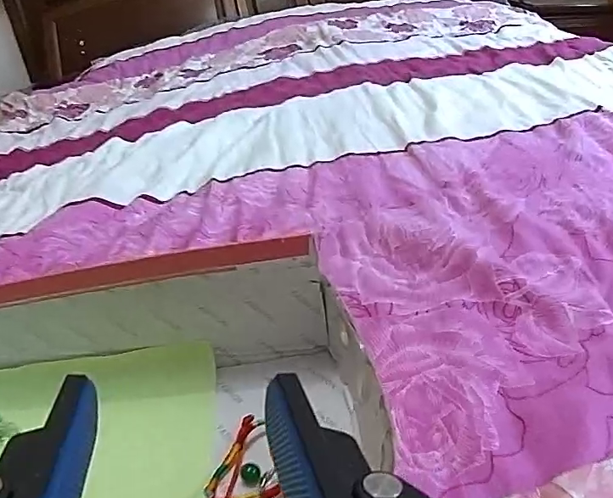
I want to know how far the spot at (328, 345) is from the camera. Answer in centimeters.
~30.0 cm
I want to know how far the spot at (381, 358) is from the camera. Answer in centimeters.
~28.5 cm
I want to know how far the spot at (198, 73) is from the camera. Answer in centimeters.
~120.1 cm
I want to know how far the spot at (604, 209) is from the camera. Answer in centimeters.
~37.6 cm
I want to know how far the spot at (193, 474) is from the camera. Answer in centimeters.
~23.5 cm
